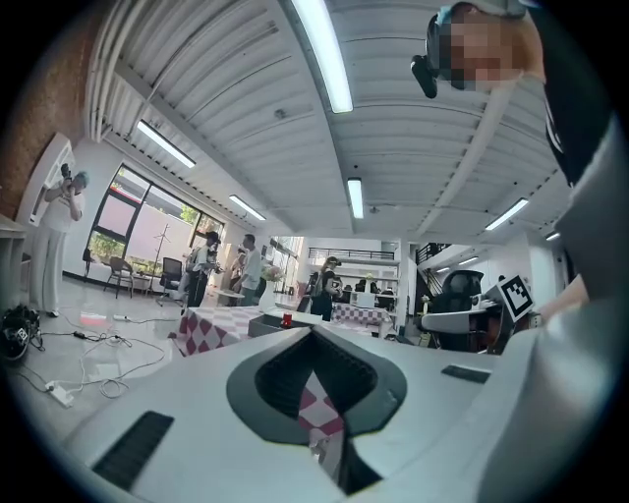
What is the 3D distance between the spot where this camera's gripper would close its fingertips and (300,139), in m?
2.435

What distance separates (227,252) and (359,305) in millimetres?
4062

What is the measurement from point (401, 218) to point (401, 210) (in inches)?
15.14

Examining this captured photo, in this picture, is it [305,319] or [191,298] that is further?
[191,298]

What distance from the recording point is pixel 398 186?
2.441 m

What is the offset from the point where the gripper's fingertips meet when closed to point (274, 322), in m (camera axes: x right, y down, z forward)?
(-0.183, 0.253, 0.477)

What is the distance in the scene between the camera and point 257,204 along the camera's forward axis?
401.3 centimetres

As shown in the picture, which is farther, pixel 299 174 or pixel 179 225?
pixel 179 225

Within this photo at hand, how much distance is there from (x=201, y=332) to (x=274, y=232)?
4491mm

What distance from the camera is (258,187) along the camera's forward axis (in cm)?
315.3

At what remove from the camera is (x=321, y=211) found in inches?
150.61

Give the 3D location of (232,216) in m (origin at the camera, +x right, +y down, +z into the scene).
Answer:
(-2.864, -1.198, 4.659)

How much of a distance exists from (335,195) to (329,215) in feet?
2.956

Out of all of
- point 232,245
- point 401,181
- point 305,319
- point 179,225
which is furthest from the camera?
point 232,245

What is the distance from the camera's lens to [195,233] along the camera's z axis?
3.736 metres

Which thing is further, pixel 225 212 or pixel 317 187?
pixel 225 212

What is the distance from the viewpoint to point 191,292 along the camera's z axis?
6.335 feet

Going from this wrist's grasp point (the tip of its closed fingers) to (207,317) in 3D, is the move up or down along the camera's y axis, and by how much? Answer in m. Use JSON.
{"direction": "down", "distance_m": 0.235}

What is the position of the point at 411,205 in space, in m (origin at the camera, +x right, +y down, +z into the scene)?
(2.053, -0.977, 2.786)

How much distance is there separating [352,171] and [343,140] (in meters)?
0.631

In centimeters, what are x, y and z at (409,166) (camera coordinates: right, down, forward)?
(149.6, -135.6, 194.4)

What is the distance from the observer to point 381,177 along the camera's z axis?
233.3cm

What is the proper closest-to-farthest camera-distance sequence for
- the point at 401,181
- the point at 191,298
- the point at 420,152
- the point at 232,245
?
the point at 420,152, the point at 191,298, the point at 401,181, the point at 232,245

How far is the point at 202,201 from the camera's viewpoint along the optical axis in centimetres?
363.3

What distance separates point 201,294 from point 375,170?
11.645 feet

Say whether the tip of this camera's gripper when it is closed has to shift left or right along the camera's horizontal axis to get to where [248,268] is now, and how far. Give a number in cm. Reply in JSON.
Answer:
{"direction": "left", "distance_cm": 118.4}

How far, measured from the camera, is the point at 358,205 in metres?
2.669
